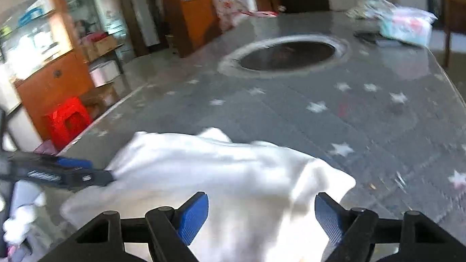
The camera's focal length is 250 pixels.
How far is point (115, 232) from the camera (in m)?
0.066
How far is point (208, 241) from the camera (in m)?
0.171
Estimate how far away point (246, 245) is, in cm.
16.3
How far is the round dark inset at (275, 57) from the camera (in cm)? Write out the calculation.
Actual size ~ 22.8 cm
Opposite edges: (238, 62), (335, 50)
Apparent size = sqrt((335 - 238)**2 + (62 - 50)**2) = 98 px
Distance from the camera = focal length * actual size / apparent size = 250 * 22.8 / 98 = 58.2 cm
